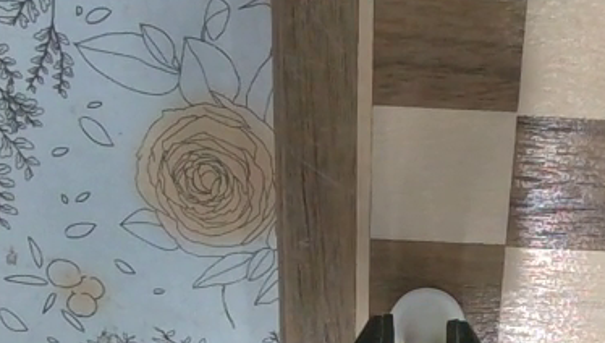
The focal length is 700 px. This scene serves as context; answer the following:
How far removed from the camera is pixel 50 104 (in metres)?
0.192

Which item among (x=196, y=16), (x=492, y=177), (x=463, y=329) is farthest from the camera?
(x=196, y=16)

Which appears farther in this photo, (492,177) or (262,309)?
(262,309)

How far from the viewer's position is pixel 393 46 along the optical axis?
0.145 m

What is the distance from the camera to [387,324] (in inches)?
5.28

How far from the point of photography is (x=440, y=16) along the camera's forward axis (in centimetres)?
14.2

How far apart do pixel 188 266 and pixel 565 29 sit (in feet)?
0.380

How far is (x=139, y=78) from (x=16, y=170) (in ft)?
0.140

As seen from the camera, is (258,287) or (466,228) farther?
(258,287)

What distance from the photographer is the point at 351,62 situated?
14.8cm

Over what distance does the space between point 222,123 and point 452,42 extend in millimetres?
67

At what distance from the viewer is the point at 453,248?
0.154 metres

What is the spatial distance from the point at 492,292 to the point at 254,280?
68mm

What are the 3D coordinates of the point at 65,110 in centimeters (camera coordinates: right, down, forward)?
(-5.8, -1.5, 19.2)

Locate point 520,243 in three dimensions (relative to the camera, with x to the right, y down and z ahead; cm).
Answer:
(4.9, 1.6, 15.0)

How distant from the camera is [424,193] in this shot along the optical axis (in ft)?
0.498

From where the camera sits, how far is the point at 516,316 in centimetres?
15.5

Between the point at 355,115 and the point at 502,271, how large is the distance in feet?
0.158

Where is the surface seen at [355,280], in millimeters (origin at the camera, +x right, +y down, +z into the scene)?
(12, 25, 160)

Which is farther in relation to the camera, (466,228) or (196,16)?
(196,16)

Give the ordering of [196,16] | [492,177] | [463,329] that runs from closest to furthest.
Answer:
[463,329] < [492,177] < [196,16]

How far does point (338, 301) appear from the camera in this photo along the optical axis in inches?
6.39

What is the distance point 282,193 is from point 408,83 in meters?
0.037
